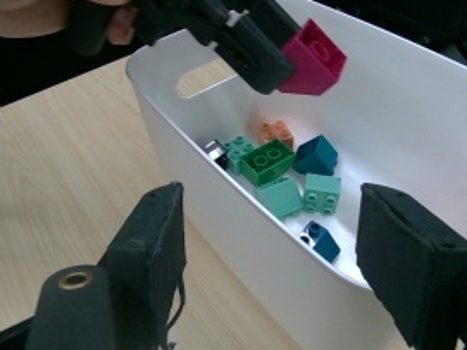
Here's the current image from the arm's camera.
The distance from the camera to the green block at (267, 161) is 37.5 cm.
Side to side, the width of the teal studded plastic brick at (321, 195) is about 2.9 cm.
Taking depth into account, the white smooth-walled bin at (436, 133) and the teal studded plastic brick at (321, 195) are 10.5 cm apart.
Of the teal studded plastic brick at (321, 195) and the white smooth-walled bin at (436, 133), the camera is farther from the teal studded plastic brick.
